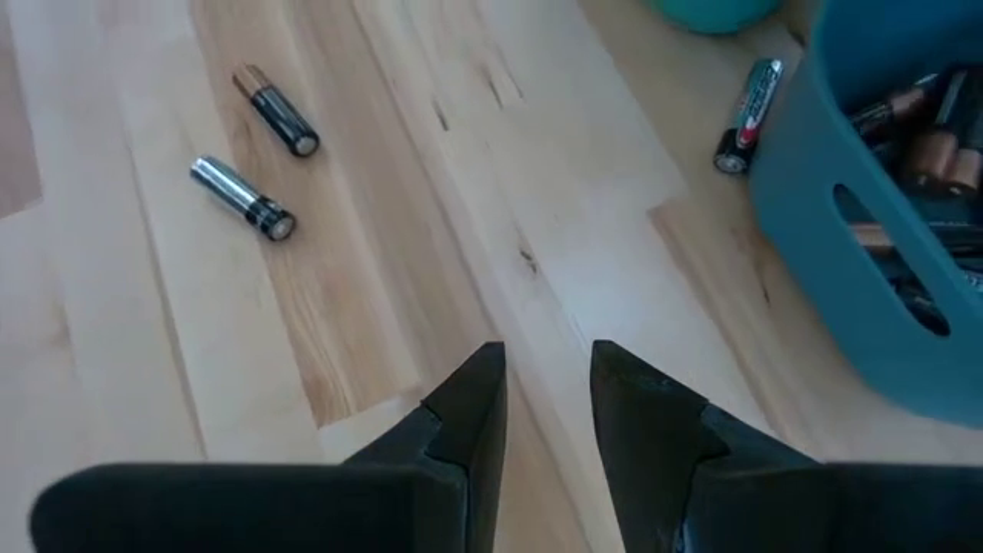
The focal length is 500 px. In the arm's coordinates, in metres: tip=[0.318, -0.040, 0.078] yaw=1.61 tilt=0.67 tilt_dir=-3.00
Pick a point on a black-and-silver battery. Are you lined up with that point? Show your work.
Black-and-silver battery: at (271, 220)
Where the gripper would land if lowered straight down: (545, 398)
Offset right in the image ~ -0.110 m
Offset up in the image ~ 0.070 m
Image right, in the arm's axes = (cos(yaw), sin(yaw)) = (cos(1.61), sin(1.61)) = (-0.039, 0.999)
Image up, in the arm's axes = (-sin(yaw), cos(yaw)) = (-0.999, -0.039)
Move = offset right * image right + offset up * image up = -0.110 * (-0.039, 0.999) + 0.070 * (-0.999, -0.039) = (-0.066, -0.113) m
New position = tip + move = (0.318, -0.040) + (-0.066, -0.113) = (0.252, -0.153) m
Distance to move = sqrt((-0.066)**2 + (-0.113)**2) = 0.131 m
Lined up (within 0.02 m)? 0.131 >= 0.02, so no
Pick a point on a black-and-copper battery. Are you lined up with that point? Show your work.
Black-and-copper battery: at (739, 140)
Where the gripper would land if lowered straight down: (545, 398)
Offset right in the image ~ 0.080 m
Offset up in the image ~ 0.099 m
Image right, in the arm's axes = (cos(yaw), sin(yaw)) = (cos(1.61), sin(1.61)) = (-0.039, 0.999)
Image up, in the arm's axes = (-sin(yaw), cos(yaw)) = (-0.999, -0.039)
Move = offset right * image right + offset up * image up = 0.080 * (-0.039, 0.999) + 0.099 * (-0.999, -0.039) = (-0.102, 0.076) m
New position = tip + move = (0.318, -0.040) + (-0.102, 0.076) = (0.216, 0.036) m
Distance to move = sqrt((-0.102)**2 + 0.076**2) = 0.127 m
Lined up (within 0.02 m)? 0.127 >= 0.02, so no
